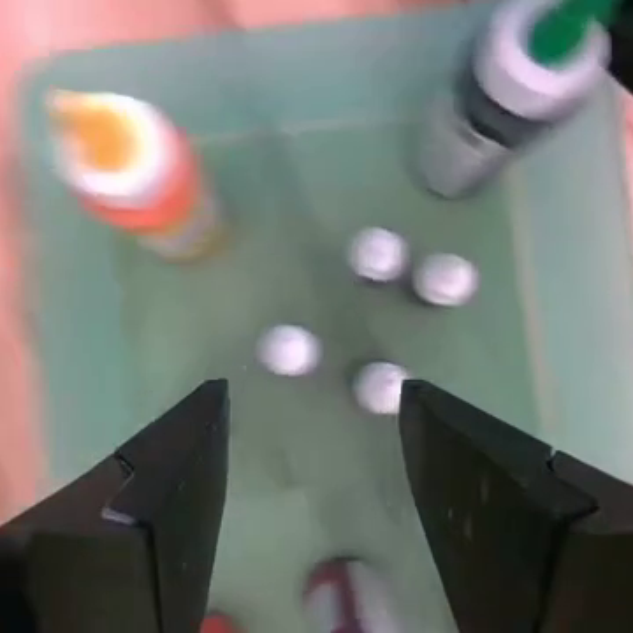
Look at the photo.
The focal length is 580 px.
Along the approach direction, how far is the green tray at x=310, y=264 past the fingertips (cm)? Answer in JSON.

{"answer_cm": 13.5}

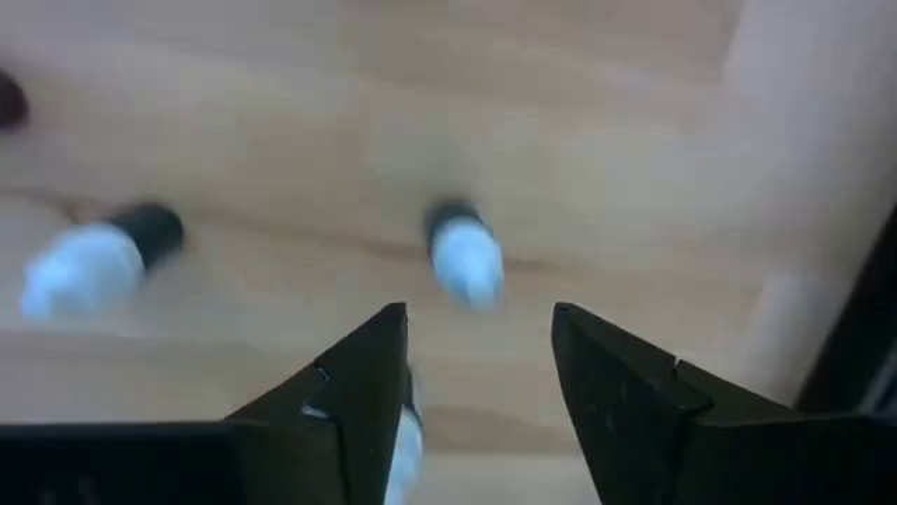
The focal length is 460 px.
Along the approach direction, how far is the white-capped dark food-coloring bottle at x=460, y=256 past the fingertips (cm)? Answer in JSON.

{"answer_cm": 1.2}

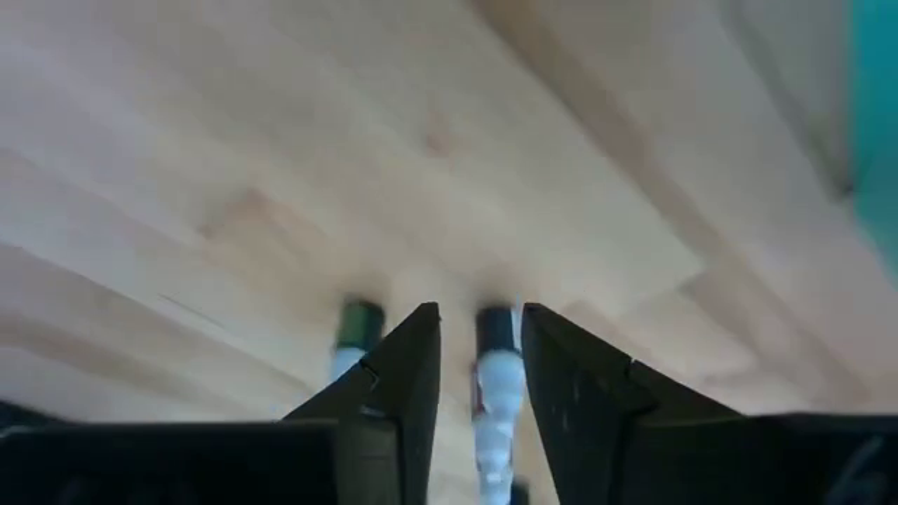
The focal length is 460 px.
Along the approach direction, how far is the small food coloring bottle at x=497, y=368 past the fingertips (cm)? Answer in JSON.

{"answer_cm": 4.6}

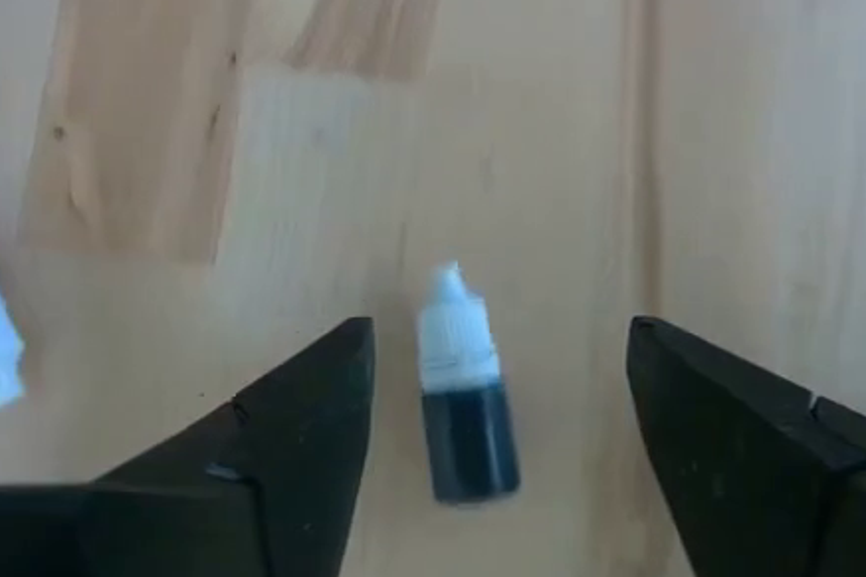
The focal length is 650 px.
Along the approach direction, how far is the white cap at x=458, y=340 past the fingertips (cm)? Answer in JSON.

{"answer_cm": 2.0}

